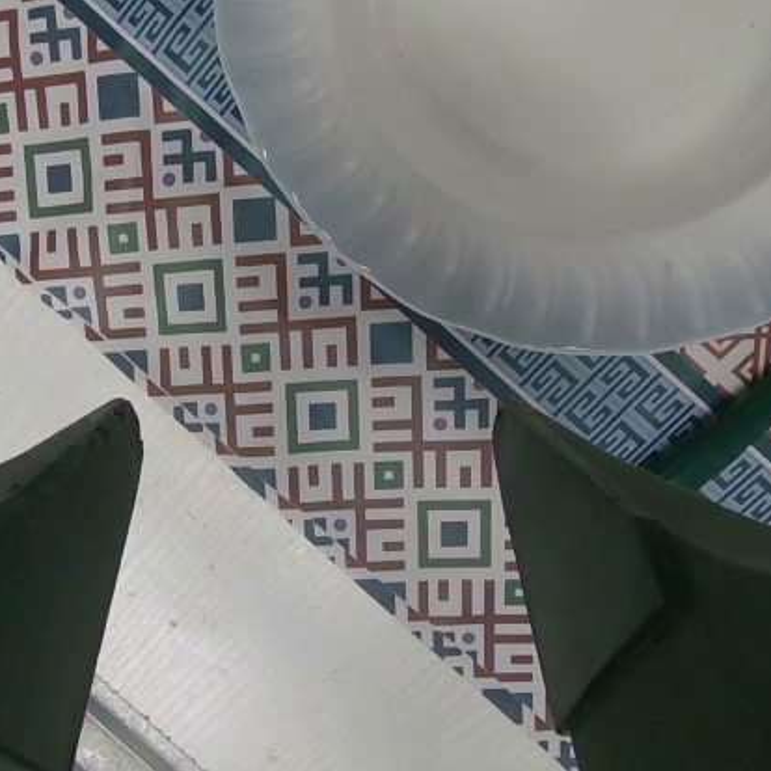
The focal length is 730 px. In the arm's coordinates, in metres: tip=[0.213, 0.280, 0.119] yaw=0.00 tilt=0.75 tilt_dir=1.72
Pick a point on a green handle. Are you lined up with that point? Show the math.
Green handle: at (742, 423)
Spot straight below the gripper: (359, 342)
Error right in the image ≈ 0.122 m
Error up in the image ≈ -0.022 m
Image right, in the arm's axes = (cos(yaw), sin(yaw)) = (cos(0.00), sin(0.00)) = (1.000, 0.000)
Image up, in the arm's axes = (-sin(yaw), cos(yaw)) = (0.000, 1.000)
Move = error right × image right + error up × image up = 0.122 × (1.000, 0.000) + (-0.022) × (0.000, 1.000) = (0.122, -0.022) m
Target = tip + move = (0.213, 0.280) + (0.122, -0.022) = (0.335, 0.258) m
Length of the move = √(0.122² + (-0.022)²) = 0.124 m
Lined up (within 0.02 m)? 0.124 ≥ 0.02, so no
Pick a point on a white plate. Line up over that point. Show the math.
White plate: at (593, 112)
Spot straight below the gripper: (359, 342)
Error right in the image ≈ 0.070 m
Error up in the image ≈ 0.073 m
Image right, in the arm's axes = (cos(yaw), sin(yaw)) = (cos(0.00), sin(0.00)) = (1.000, 0.000)
Image up, in the arm's axes = (-sin(yaw), cos(yaw)) = (0.000, 1.000)
Move = error right × image right + error up × image up = 0.070 × (1.000, 0.000) + 0.073 × (0.000, 1.000) = (0.070, 0.073) m
Target = tip + move = (0.213, 0.280) + (0.070, 0.073) = (0.283, 0.353) m
Length of the move = √(0.070² + 0.073²) = 0.101 m
Lined up already (within 0.02 m)? 0.101 ≥ 0.02, so no
